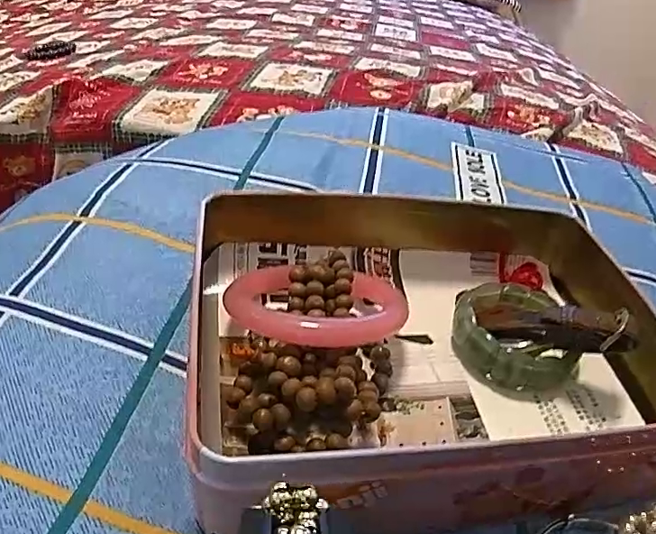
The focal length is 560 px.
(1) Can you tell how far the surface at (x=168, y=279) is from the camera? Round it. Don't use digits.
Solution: Twenty-six centimetres.
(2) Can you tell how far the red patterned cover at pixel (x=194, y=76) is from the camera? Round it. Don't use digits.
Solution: Fifty-seven centimetres.
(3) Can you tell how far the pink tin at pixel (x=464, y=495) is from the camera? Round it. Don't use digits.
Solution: Sixteen centimetres.
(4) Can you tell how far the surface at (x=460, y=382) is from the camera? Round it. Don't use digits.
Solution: Twenty-three centimetres.
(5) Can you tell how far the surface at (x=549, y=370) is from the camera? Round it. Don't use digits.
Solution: Twenty-three centimetres.
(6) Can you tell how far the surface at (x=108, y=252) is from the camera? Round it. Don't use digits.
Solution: Twenty-seven centimetres.
